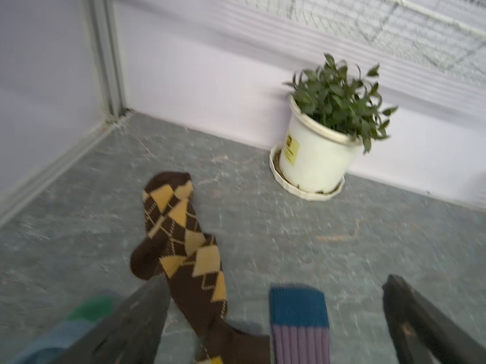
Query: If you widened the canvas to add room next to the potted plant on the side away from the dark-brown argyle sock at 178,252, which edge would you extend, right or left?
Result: right
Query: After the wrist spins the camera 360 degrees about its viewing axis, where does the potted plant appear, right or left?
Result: right
